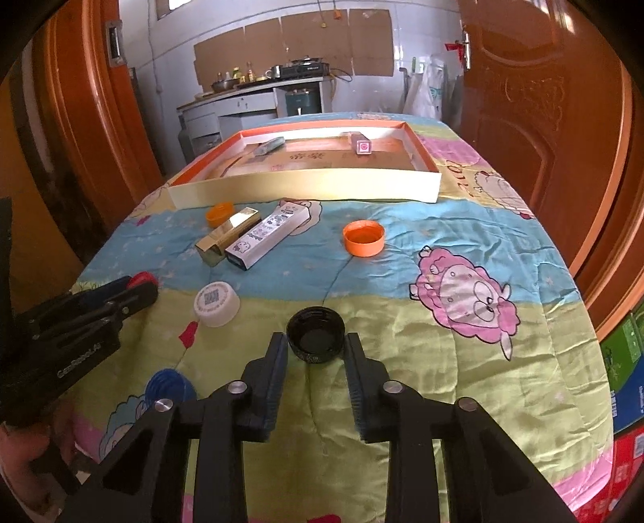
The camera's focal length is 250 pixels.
> Compute the depth of the spot at pixel (518, 365) in camera coordinates. Use inches.
4.0in
> Say the depth of the spot at pixel (417, 85). Use inches.
41.0in
> Depth estimate for the spot at pixel (251, 321), please. Use inches.
5.8in
